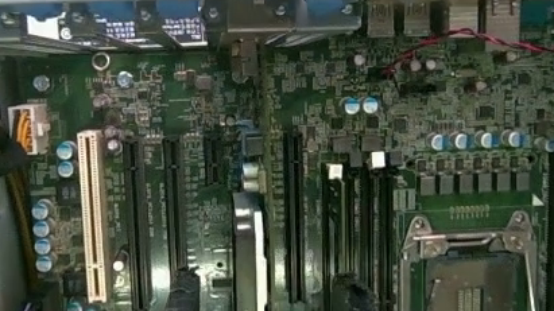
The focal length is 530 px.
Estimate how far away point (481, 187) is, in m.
0.276
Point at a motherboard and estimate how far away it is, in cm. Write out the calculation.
Pixel: (382, 152)
Edge pixels: (33, 244), (550, 195)
Size in pixels = √((550 - 33)² + (244 - 195)²) = 519 px
True size ≈ 27.5 cm
Depth = focal length × true size / size in pixels = 530 × 27.5 / 519 = 28.1 cm
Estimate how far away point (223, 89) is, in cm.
27.3
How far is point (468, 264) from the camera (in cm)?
28.5
